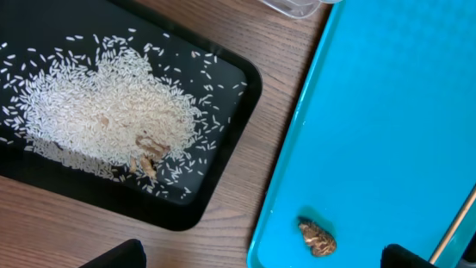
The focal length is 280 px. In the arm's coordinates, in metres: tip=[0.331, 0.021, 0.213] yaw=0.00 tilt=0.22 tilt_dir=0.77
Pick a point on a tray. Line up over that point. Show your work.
Tray: at (413, 103)
Spot straight below the gripper: (230, 128)
Error right in the picture ≈ 0.211 m
Error up in the picture ≈ 0.024 m
Picture right, in the arm's axes = (cos(yaw), sin(yaw)) = (cos(0.00), sin(0.00)) = (1.000, 0.000)
Picture up, in the arm's axes = (-sin(yaw), cos(yaw)) = (0.000, 1.000)
Move = error right · picture right + error up · picture up = 0.211 · (1.000, 0.000) + 0.024 · (0.000, 1.000) = (0.211, 0.024) m
Target = tip + move = (0.331, 0.021) + (0.211, 0.024) = (0.542, 0.045) m
Distance to move = √(0.211² + 0.024²) = 0.212 m
Lined up already (within 0.02 m)? 0.212 ≥ 0.02, so no
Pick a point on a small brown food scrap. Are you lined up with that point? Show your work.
Small brown food scrap: at (319, 240)
Spot straight below the gripper: (230, 128)
Error right in the picture ≈ 0.100 m
Error up in the picture ≈ -0.133 m
Picture right, in the arm's axes = (cos(yaw), sin(yaw)) = (cos(0.00), sin(0.00)) = (1.000, 0.000)
Picture up, in the arm's axes = (-sin(yaw), cos(yaw)) = (0.000, 1.000)
Move = error right · picture right + error up · picture up = 0.100 · (1.000, 0.000) + (-0.133) · (0.000, 1.000) = (0.100, -0.133) m
Target = tip + move = (0.331, 0.021) + (0.100, -0.133) = (0.431, -0.112) m
Distance to move = √(0.100² + (-0.133)²) = 0.166 m
Lined up (within 0.02 m)? 0.166 ≥ 0.02, so no
